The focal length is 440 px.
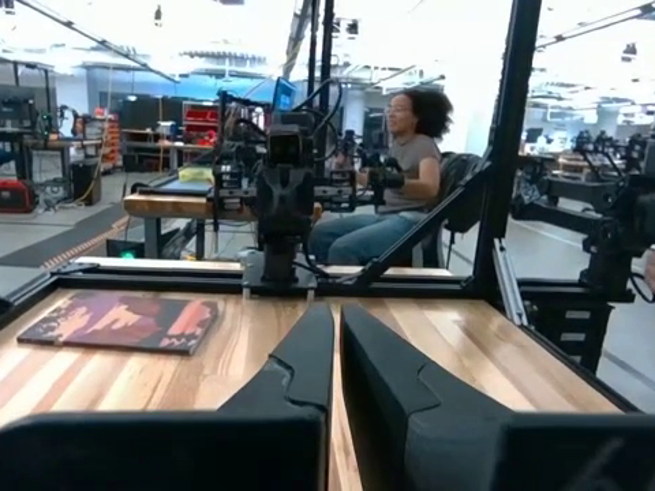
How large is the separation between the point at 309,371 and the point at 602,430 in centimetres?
4.2

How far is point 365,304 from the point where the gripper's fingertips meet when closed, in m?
0.624

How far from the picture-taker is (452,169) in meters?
2.198

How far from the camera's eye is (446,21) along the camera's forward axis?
4.682 metres

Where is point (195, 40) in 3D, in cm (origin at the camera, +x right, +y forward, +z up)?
(-147.1, 485.3, 229.1)

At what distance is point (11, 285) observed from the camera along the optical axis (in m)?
2.731

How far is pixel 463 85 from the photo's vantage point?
15.714 ft

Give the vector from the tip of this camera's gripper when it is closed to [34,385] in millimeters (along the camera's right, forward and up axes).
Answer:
(-309, 330, -126)

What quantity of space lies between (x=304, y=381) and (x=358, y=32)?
5270 mm

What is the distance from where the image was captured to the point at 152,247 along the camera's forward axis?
1.797 metres

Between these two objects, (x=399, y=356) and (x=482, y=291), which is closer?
(x=399, y=356)

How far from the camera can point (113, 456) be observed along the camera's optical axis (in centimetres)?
3.5

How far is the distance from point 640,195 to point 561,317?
0.784ft

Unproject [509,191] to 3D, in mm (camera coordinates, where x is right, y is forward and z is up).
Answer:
(301, 746, 89)

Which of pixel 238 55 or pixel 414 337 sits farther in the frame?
pixel 238 55

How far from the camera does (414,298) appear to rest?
77.4 cm

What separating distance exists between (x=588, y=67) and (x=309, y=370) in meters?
5.604

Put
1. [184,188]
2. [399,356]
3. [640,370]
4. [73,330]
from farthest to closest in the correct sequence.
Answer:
[640,370] → [184,188] → [73,330] → [399,356]

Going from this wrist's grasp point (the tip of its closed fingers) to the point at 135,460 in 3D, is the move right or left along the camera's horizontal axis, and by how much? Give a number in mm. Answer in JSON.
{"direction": "left", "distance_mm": 20}

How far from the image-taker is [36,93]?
474.3 centimetres

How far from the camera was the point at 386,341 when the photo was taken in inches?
3.27

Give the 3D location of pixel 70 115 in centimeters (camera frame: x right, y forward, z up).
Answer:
(-298.7, 496.1, 151.3)

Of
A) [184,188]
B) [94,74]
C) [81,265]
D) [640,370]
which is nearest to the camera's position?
[81,265]

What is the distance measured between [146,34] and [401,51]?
2820 millimetres

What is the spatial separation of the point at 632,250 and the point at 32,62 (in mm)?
5941

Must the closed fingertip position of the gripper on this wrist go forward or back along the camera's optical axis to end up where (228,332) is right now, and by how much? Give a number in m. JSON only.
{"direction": "forward", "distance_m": 0.485}

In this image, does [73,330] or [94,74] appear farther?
[94,74]
